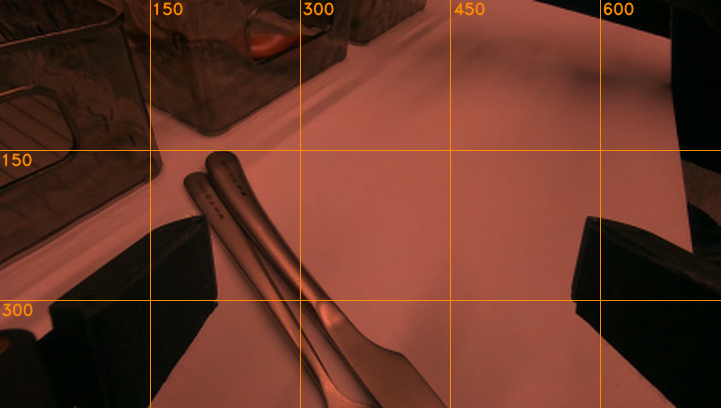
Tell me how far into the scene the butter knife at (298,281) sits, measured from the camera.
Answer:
15.2 centimeters.
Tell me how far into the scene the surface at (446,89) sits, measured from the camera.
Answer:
Maybe 29.2 centimeters.
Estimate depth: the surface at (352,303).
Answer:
15.2 centimeters.
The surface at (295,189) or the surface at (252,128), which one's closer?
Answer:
It's the surface at (295,189).
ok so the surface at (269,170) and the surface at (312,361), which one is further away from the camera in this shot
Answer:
The surface at (269,170), I'd say.
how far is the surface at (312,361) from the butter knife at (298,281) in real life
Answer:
Roughly 3.3 centimeters in a straight line.
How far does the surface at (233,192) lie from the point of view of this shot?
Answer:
17.9 centimeters or so.
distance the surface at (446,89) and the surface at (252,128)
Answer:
That's roughly 15.7 centimeters.
